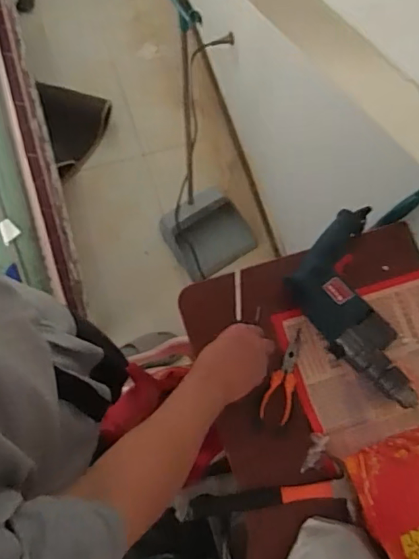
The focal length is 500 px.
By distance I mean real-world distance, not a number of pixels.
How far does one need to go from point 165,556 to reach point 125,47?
1.72 m

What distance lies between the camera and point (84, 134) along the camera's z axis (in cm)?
171.1

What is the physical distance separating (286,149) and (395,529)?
4.299 feet

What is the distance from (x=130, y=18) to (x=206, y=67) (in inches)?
18.19

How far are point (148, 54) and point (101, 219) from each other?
27.64 inches

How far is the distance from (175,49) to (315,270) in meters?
1.47

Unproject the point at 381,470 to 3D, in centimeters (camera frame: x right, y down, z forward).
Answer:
(25.6, 28.6, 69.6)

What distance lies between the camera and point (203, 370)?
627 millimetres

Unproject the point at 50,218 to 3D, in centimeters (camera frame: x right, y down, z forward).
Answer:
(-37.6, -13.3, 127.4)

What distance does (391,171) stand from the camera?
1.57 meters

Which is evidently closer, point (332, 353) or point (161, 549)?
point (332, 353)

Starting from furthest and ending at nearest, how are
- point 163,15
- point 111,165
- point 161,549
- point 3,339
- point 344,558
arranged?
1. point 163,15
2. point 111,165
3. point 161,549
4. point 344,558
5. point 3,339

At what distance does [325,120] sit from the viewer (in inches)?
64.27

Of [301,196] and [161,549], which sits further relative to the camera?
[301,196]

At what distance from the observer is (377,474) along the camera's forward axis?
2.250 feet

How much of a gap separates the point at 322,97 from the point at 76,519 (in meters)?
1.51

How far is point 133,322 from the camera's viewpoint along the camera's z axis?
1.57 metres

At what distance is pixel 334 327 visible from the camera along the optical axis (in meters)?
0.71

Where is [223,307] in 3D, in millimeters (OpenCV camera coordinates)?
(26, 50, 771)

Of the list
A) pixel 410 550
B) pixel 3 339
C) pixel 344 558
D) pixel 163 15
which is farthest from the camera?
pixel 163 15

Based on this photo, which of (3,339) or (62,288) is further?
(62,288)

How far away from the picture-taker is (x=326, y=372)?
0.74m

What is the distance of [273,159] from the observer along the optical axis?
1.75 meters
